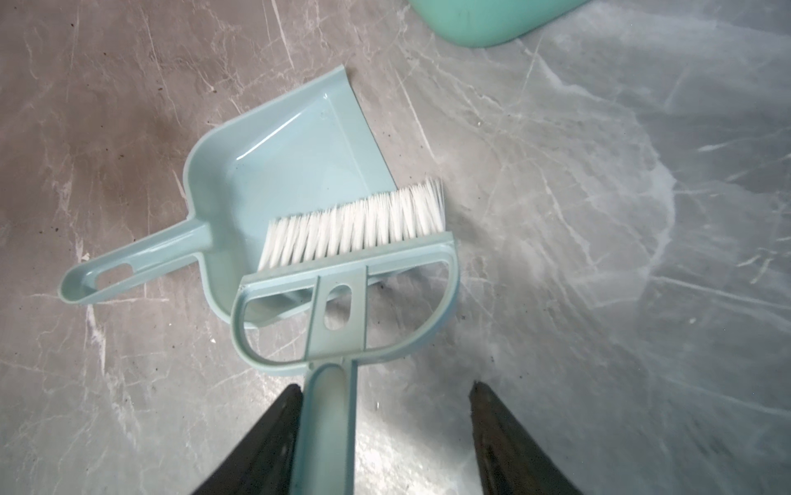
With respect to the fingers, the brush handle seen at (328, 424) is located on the left.
